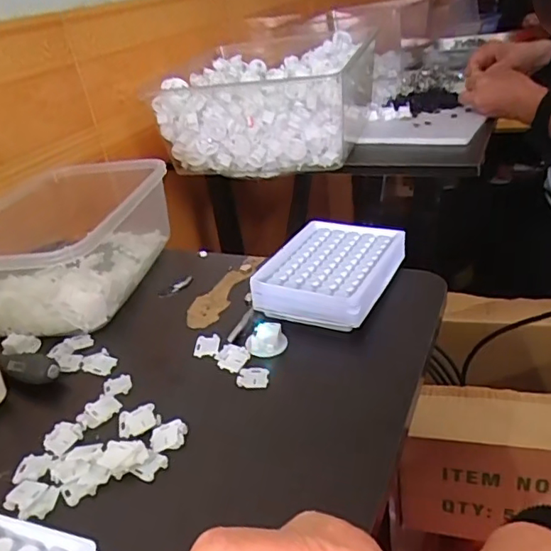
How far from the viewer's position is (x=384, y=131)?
898 mm

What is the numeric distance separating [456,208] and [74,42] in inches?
26.11

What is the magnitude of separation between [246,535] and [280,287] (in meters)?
0.28

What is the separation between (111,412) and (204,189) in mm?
548

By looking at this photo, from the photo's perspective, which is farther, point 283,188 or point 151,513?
point 283,188

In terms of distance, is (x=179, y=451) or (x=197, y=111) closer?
(x=179, y=451)

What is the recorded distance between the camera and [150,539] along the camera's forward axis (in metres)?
0.33

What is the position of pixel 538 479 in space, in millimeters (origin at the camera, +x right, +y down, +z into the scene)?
(257, 199, 535)

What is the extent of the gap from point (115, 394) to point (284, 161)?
1.455 ft

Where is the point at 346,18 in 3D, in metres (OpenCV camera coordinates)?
(0.176, -0.636, 1.345)

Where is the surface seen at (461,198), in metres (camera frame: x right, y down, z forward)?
(0.278, -0.115, 0.816)

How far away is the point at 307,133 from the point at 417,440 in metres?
0.40

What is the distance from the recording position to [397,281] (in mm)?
486

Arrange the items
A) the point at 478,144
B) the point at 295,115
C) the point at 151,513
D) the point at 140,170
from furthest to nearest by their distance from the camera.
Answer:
1. the point at 478,144
2. the point at 295,115
3. the point at 140,170
4. the point at 151,513

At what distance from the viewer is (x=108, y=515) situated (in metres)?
0.33

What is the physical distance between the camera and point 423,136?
2.792 ft

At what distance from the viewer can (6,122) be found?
2.141ft

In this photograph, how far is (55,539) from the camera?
254mm

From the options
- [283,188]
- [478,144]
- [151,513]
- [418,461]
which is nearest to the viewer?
[151,513]

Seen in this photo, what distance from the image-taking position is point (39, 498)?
337 millimetres

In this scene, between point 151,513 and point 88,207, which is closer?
point 151,513

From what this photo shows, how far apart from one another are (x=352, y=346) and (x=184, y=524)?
18.4 centimetres

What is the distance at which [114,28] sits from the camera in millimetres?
862
